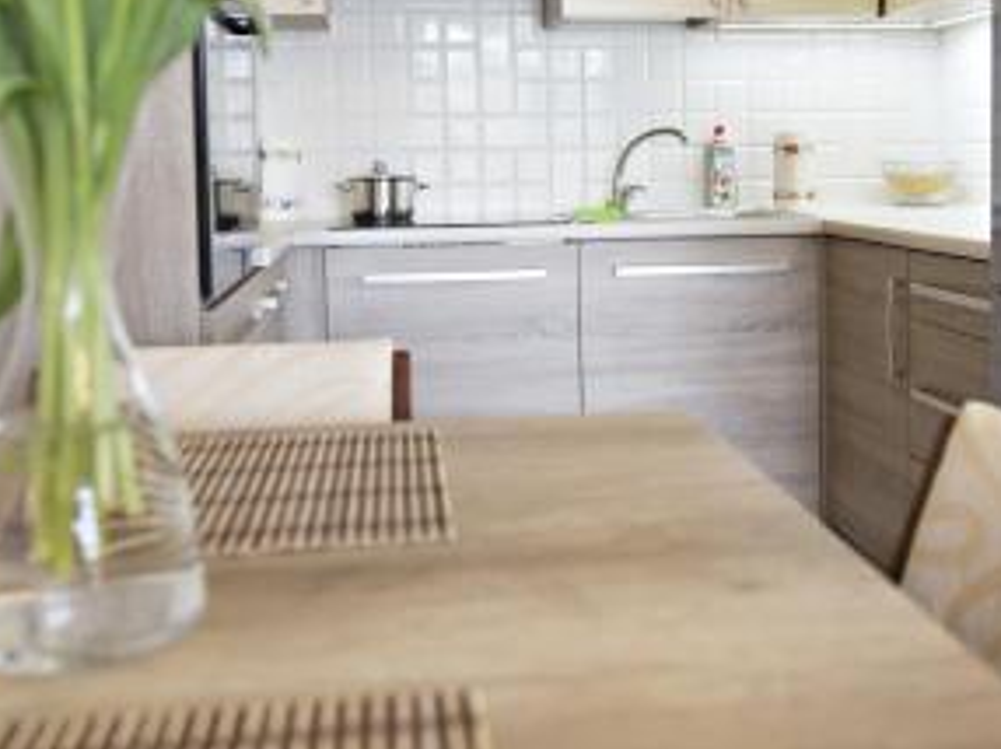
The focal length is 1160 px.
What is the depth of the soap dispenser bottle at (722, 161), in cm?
352.9
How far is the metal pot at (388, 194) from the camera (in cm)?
331.6
